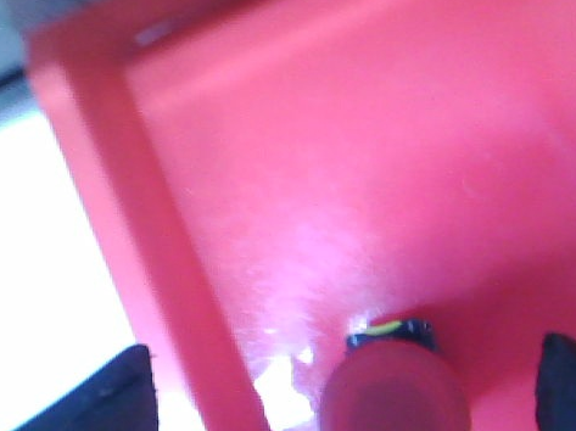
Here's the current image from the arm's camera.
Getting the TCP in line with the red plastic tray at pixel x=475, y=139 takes 5 centimetres to the right and 2 centimetres up.
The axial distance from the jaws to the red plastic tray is 12 centimetres.
